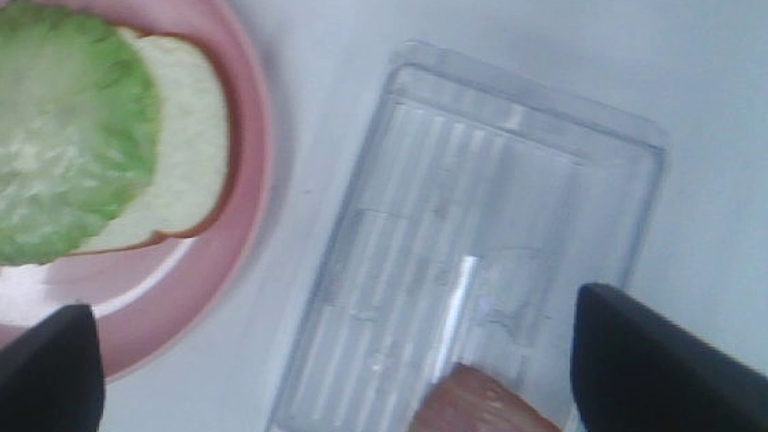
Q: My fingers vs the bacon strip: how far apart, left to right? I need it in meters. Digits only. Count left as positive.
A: -0.073
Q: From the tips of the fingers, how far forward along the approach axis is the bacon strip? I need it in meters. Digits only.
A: 0.164
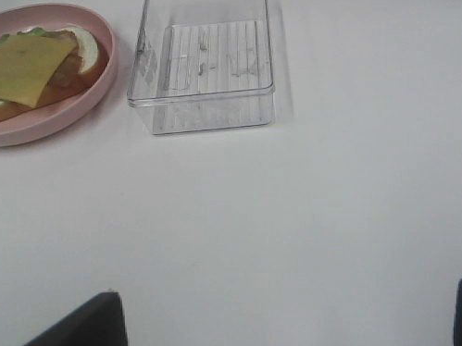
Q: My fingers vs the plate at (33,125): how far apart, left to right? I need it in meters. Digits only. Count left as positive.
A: +0.222
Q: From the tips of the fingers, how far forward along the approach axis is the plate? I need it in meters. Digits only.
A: 0.328
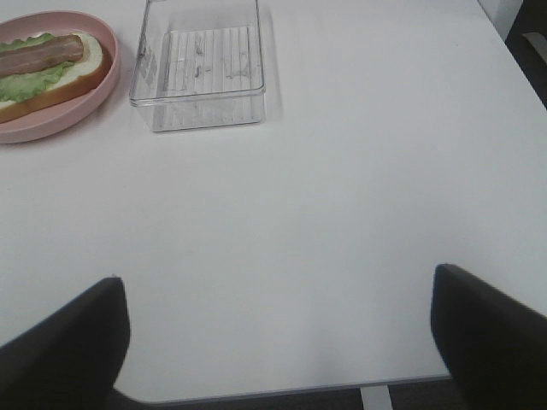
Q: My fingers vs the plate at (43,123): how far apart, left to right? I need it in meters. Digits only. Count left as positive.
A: +0.223
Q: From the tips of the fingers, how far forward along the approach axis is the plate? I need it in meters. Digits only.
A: 0.328
